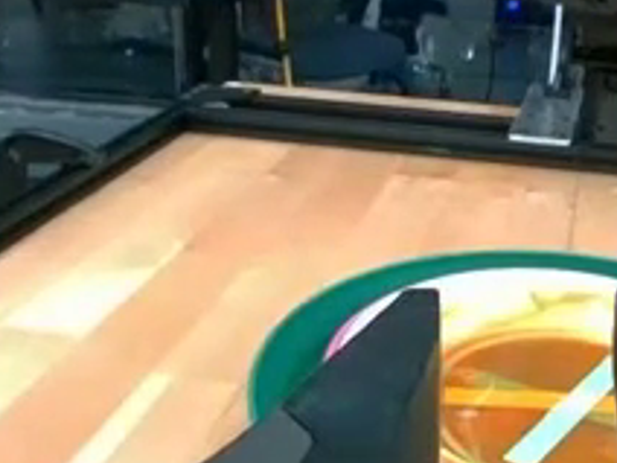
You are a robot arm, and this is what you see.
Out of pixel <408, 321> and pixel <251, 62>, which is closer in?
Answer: Pixel <408, 321>.
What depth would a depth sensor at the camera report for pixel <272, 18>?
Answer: Roughly 249.9 centimetres.
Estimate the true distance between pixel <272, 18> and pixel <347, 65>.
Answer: Roughly 52.8 centimetres.
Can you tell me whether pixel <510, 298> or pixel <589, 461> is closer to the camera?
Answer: Pixel <589, 461>.
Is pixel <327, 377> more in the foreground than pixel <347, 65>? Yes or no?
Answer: Yes.
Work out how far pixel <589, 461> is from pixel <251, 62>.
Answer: Roughly 239.1 centimetres.
